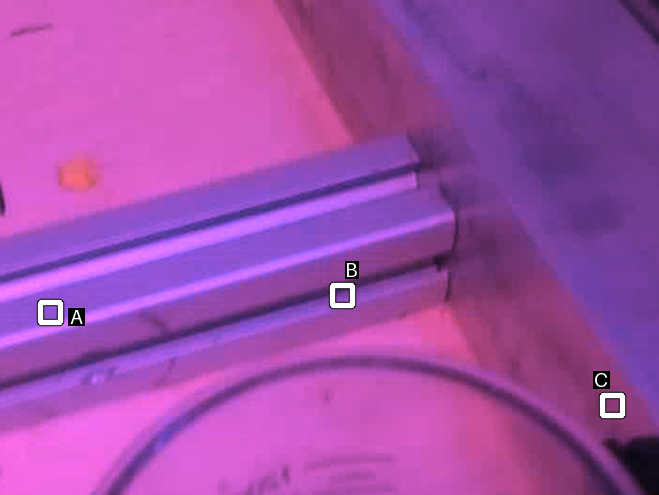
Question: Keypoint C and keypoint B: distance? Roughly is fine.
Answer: Roughly 3 inches in a straight line.

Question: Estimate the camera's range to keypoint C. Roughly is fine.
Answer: Looks like 8 inches.

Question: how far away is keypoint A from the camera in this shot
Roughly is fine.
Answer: About 9 inches from the camera.

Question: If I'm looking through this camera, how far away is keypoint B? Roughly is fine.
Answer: Its depth is about 10 inches.

